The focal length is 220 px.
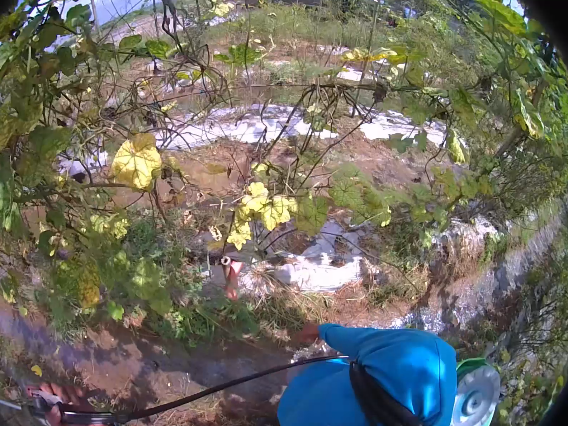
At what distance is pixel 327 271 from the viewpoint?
1275 mm

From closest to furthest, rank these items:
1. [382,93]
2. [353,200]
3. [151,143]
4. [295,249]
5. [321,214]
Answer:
[151,143]
[382,93]
[353,200]
[321,214]
[295,249]

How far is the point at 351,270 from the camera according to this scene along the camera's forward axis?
128.6 centimetres

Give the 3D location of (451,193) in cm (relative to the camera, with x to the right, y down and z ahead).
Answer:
(71.1, -9.1, 73.2)

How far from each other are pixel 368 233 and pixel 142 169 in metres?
1.385

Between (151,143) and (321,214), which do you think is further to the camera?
(321,214)

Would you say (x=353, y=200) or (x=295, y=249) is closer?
(x=353, y=200)

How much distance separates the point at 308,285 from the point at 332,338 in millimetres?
728

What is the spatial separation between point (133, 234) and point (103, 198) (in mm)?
754

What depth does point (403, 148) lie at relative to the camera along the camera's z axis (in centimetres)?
41.4

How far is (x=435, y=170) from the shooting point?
670 millimetres

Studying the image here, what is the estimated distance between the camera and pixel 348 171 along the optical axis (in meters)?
0.630

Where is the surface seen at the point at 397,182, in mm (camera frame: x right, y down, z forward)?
(1119, -309, 1949)

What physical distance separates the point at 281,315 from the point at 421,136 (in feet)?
8.127

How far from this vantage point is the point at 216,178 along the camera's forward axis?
75.57 inches

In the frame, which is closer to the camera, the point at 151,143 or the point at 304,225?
the point at 151,143

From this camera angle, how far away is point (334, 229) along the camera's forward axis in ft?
4.751

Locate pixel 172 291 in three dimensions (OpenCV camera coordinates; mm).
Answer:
(-593, 417, 1013)

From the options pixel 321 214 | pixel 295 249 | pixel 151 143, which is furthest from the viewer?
pixel 295 249

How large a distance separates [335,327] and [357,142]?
1.906 m

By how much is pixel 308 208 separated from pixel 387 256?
1024mm

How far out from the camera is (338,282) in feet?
4.116

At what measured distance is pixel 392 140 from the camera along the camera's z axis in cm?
45.7
